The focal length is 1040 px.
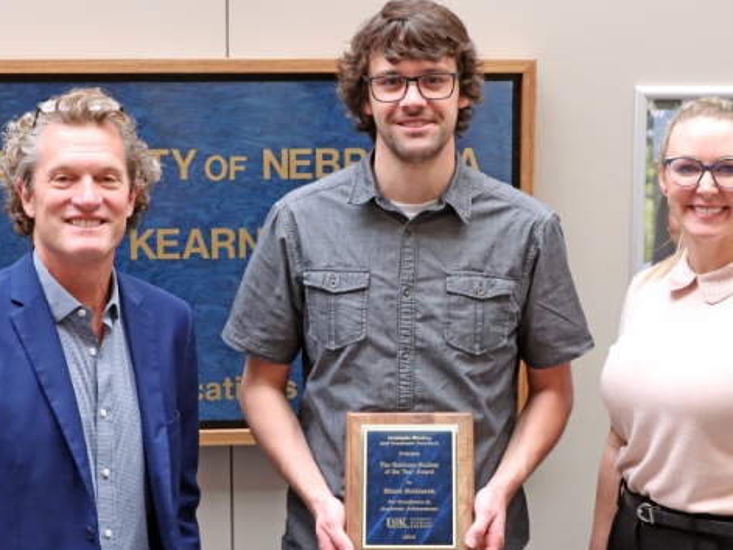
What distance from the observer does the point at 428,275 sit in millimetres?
2124

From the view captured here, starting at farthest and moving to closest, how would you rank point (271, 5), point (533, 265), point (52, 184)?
point (271, 5) > point (533, 265) > point (52, 184)

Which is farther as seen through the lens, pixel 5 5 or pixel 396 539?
pixel 5 5

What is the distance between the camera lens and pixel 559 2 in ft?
9.62

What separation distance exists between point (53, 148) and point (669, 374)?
120 centimetres

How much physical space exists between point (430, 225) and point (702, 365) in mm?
615

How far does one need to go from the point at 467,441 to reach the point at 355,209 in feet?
1.77

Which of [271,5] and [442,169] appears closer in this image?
[442,169]

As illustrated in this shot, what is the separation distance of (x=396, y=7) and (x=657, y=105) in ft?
3.78

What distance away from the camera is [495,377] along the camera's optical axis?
7.09ft

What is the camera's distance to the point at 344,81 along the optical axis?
223 cm

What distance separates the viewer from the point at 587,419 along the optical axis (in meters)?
3.03

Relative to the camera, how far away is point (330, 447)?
7.02ft

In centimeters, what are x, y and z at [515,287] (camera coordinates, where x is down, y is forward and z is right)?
(3, 215, 31)

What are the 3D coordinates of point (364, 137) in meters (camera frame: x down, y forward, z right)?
(-0.39, 2.95, 0.00)

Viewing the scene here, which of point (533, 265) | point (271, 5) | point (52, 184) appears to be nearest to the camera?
point (52, 184)

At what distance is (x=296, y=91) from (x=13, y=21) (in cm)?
81

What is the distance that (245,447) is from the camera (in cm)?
305

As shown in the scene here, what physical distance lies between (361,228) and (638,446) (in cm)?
71

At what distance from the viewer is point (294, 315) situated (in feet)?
7.24

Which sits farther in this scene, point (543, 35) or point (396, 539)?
point (543, 35)

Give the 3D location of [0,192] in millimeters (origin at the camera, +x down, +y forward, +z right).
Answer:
(-226, 2899, -1005)

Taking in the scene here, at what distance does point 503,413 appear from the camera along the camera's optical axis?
2.17 metres
